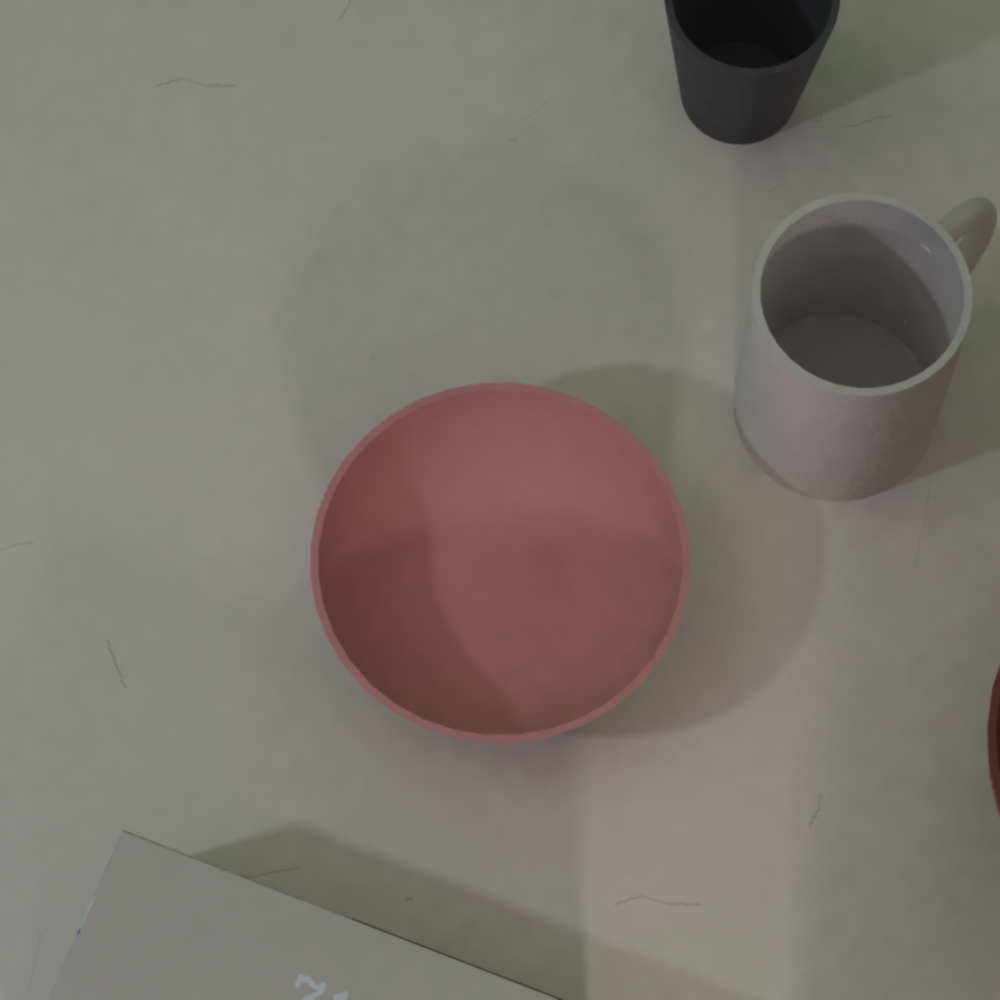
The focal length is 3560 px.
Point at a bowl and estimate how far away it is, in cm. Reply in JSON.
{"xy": [500, 562], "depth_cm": 134.9}
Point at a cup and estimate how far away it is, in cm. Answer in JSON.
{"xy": [746, 43], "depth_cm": 142.2}
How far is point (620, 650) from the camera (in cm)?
132.4
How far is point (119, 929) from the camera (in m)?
1.24
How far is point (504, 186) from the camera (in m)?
1.41
